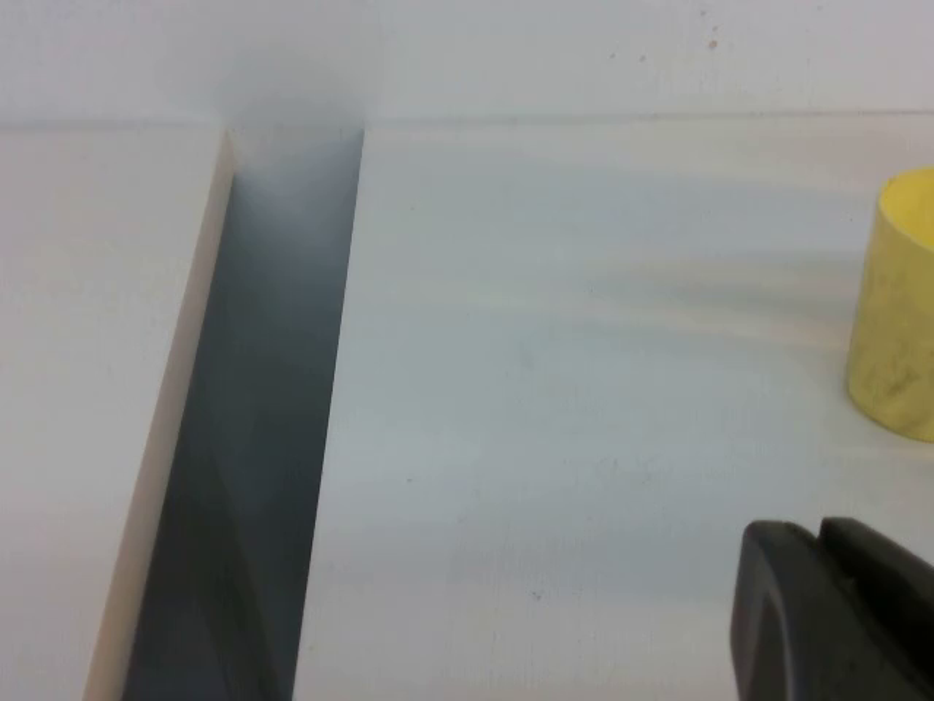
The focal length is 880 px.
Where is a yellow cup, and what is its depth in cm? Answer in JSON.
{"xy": [898, 313], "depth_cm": 31.3}
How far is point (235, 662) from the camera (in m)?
0.692
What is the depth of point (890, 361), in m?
0.325
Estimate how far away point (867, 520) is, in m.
0.315
